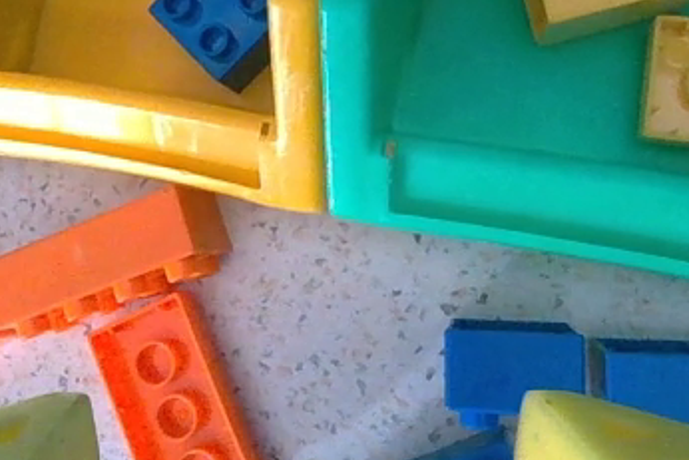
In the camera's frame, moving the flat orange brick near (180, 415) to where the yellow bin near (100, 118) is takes 0.7 inches left, 3.3 inches up and 0.8 inches back.
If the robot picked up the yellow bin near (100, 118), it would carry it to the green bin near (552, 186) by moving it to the right in the frame.
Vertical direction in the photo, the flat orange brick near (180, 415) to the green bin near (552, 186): up.
